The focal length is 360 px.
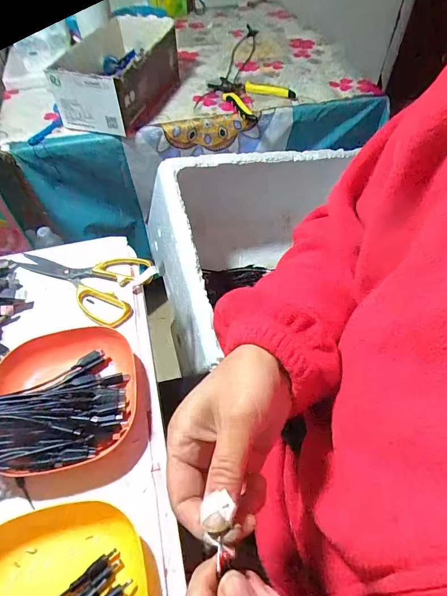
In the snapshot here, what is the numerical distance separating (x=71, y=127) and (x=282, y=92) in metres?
0.386

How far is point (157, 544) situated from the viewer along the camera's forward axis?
0.962 ft

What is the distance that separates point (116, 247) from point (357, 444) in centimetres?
38.2

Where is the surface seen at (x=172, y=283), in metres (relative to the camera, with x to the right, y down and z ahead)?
(-0.084, -0.024, 0.595)

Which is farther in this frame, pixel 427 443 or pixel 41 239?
pixel 41 239

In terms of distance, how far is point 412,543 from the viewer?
180mm

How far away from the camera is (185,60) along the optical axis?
2.490ft

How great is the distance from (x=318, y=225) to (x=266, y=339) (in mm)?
170

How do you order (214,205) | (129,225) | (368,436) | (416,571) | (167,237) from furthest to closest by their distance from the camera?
(129,225) > (214,205) > (167,237) > (368,436) > (416,571)

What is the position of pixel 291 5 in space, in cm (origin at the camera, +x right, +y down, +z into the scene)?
(16.4, -70.6, 87.2)

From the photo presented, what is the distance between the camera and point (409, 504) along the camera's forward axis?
7.51 inches

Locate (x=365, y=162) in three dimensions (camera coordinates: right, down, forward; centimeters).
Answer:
(12.1, -11.6, 30.9)

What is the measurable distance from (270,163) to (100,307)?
375 millimetres

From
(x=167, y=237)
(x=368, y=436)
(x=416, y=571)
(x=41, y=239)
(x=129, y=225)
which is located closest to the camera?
(x=416, y=571)

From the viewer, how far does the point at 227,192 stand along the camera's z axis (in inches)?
25.87

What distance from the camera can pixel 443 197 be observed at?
21.5cm

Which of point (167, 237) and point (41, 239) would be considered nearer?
point (167, 237)

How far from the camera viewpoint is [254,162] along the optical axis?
1.951 feet

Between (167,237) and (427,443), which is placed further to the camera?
(167,237)

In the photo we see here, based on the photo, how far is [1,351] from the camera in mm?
394

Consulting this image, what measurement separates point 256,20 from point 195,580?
109.9 cm

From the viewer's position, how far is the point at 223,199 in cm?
67.5

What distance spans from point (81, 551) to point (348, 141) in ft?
2.673
